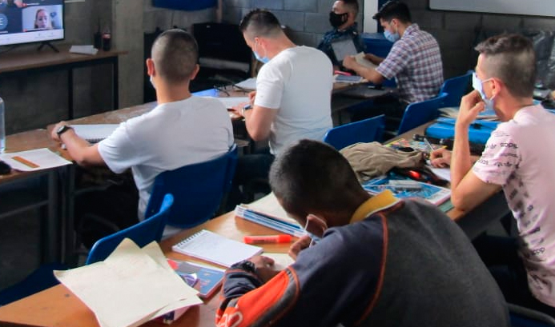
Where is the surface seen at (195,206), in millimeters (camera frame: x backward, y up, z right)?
(-2966, -165, -314)

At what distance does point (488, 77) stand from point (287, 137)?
146cm

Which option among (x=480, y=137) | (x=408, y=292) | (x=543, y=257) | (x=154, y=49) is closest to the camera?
(x=408, y=292)

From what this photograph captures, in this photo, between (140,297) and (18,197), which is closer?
(140,297)

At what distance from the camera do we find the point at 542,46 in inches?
264

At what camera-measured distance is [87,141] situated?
11.6 ft

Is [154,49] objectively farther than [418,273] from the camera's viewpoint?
Yes

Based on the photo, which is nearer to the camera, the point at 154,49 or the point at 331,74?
the point at 154,49

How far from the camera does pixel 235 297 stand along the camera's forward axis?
5.81ft

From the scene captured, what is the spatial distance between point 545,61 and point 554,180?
4.71 m

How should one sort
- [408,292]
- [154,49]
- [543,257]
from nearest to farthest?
[408,292] < [543,257] < [154,49]

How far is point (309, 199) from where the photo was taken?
173cm

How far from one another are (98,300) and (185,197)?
110 centimetres

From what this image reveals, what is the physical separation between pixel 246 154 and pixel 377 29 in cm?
344

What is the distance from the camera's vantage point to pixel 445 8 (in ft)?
24.2

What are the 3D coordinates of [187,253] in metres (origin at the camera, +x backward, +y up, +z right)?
(-2.20, -0.26, -0.26)

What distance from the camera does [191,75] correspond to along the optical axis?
3060 millimetres

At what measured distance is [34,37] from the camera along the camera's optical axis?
20.0 ft

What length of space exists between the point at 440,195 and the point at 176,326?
1276mm

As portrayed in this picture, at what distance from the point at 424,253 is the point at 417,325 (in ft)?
0.48

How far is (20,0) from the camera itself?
19.3 ft

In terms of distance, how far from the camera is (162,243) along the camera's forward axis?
7.45ft

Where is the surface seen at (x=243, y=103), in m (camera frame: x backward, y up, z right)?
(-4.39, 0.34, -0.19)
